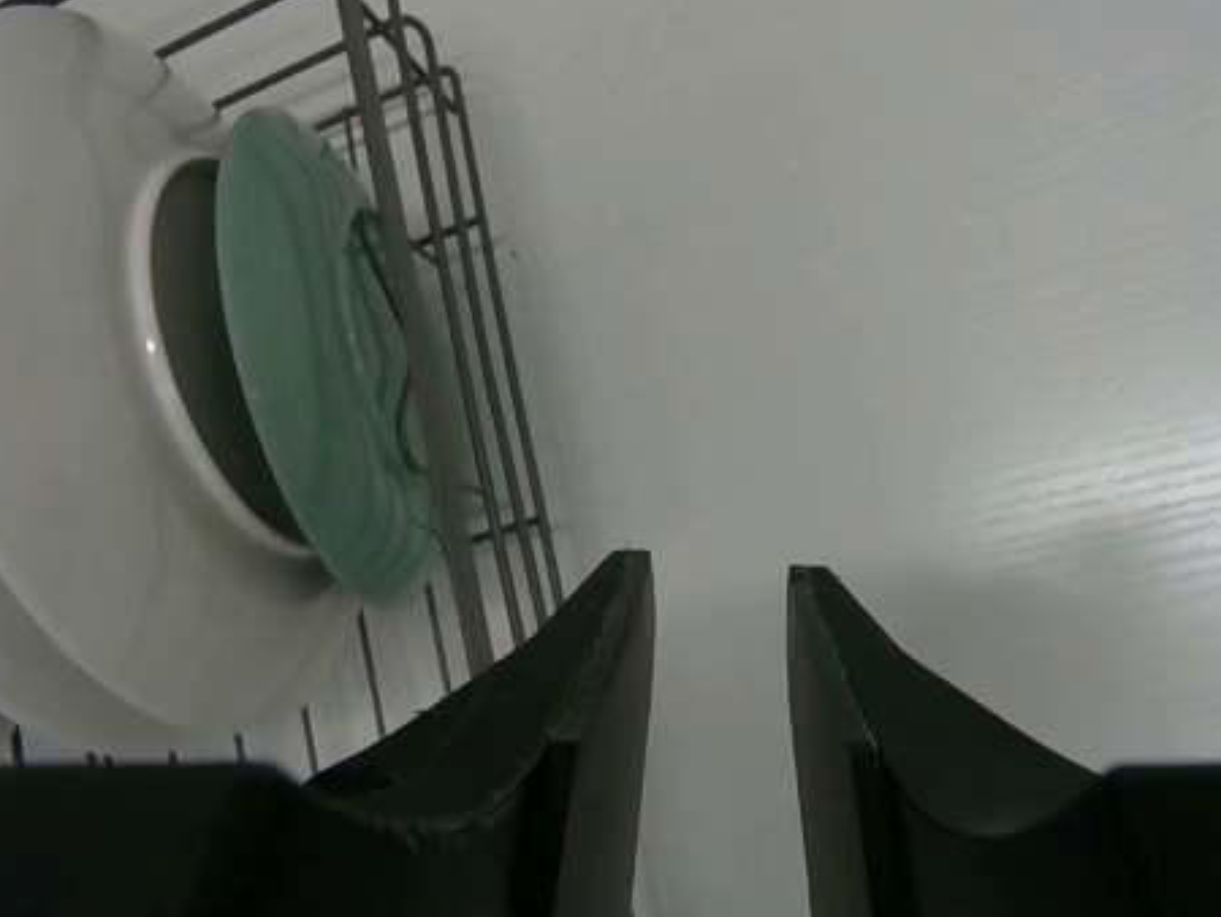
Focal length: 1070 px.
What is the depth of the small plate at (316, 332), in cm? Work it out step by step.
Real span: about 14.1 cm
Opposite edges: (264, 108), (376, 603)
Apparent span = sqrt((376 - 264)^2 + (603 - 108)^2) = 508 px
Depth = focal length * real span / apparent span = 1070 * 14.1 / 508 = 29.7 cm
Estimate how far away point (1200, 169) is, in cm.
31.8
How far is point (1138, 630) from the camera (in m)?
0.308
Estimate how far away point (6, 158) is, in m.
0.235
